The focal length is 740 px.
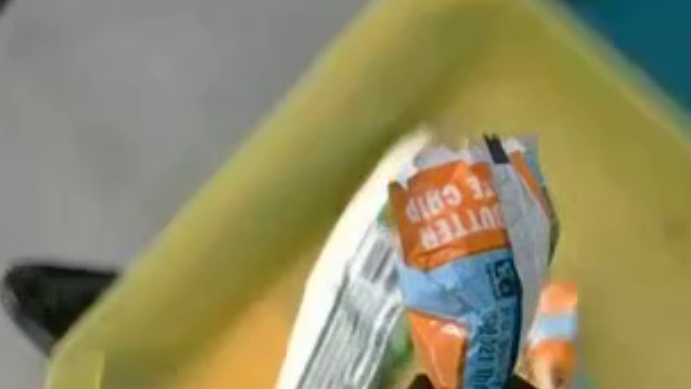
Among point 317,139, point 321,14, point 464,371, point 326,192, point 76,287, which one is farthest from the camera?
point 321,14

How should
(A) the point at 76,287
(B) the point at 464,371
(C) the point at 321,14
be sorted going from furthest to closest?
(C) the point at 321,14, (A) the point at 76,287, (B) the point at 464,371

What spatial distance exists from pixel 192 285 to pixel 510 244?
0.168 meters

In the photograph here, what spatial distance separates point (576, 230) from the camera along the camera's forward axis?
0.785 ft

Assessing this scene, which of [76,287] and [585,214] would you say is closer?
[585,214]

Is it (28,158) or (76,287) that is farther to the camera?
(28,158)

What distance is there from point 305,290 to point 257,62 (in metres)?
1.133

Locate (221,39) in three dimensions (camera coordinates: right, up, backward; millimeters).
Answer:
(-223, 274, -1379)

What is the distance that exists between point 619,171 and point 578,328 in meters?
0.052

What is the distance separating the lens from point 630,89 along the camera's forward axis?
0.590ft

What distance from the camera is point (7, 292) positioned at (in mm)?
278

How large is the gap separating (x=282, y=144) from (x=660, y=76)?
0.407 ft

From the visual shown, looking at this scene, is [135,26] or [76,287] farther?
[135,26]

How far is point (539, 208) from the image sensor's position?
0.314 ft

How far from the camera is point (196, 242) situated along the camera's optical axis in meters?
0.223

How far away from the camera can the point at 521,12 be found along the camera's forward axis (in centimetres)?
20.1

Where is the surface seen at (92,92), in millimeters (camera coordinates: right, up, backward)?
(-489, 193, -1465)

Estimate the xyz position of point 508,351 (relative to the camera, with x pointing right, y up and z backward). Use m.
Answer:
(0.020, -0.019, -0.088)

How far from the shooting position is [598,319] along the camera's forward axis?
231 mm

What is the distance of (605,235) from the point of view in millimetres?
236

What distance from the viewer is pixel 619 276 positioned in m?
0.231

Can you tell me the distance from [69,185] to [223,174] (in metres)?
1.320

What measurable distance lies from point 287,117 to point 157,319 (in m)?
0.085
